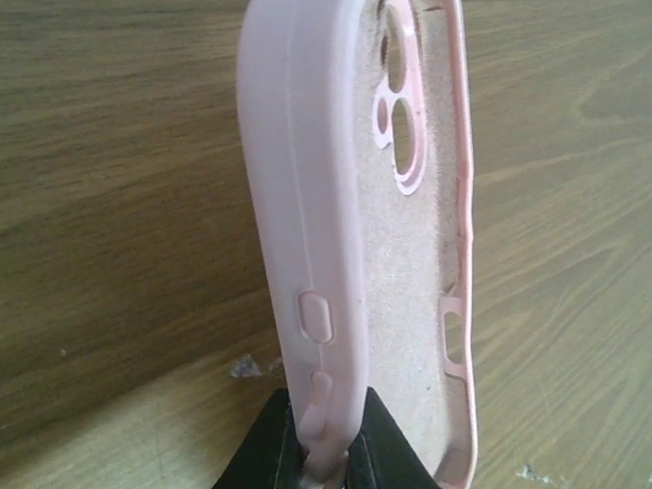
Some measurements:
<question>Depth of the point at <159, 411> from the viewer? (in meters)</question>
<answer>Roughly 0.103 meters</answer>
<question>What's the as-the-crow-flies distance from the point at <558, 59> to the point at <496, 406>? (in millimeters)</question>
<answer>Roughly 144 millimeters</answer>
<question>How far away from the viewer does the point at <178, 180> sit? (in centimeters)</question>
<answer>Roughly 10.5 centimeters</answer>
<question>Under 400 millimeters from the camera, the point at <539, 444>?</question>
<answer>Yes</answer>
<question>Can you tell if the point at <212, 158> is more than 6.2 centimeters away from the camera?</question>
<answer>Yes</answer>
